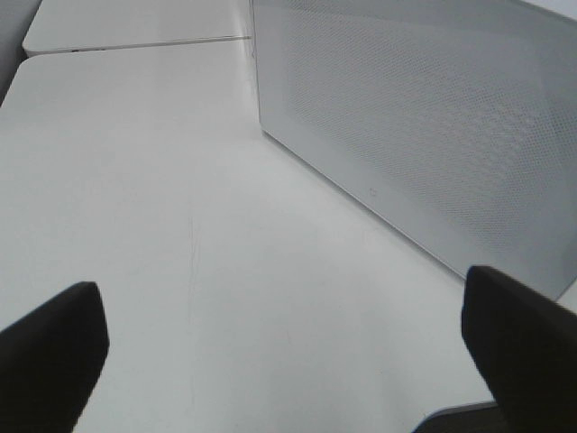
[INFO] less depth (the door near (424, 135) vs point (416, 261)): The door near (424, 135).
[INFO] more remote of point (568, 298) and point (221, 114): Point (221, 114).
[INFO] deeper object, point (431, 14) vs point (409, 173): Point (409, 173).
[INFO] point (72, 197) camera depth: 18.7 in.
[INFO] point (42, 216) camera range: 18.1 in.
